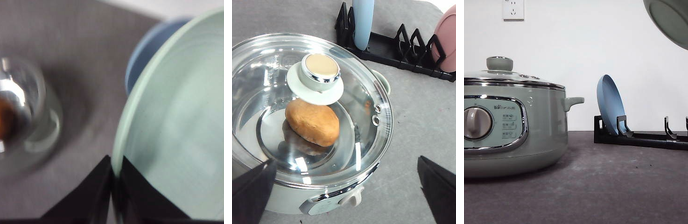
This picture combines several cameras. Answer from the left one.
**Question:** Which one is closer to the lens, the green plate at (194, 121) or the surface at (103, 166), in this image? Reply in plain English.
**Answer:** It looks like the surface at (103, 166) is nearer.

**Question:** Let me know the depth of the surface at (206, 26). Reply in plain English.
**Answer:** 137 millimetres, roughly.

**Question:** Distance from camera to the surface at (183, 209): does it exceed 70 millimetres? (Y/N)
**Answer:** Y

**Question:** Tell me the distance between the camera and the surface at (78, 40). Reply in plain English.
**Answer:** Roughly 593 millimetres.

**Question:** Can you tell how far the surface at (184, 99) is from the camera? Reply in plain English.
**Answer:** Roughly 164 millimetres.

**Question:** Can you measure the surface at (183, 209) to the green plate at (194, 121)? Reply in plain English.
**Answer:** It's about 72 millimetres.

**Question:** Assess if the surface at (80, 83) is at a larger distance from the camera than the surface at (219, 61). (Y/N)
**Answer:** Y

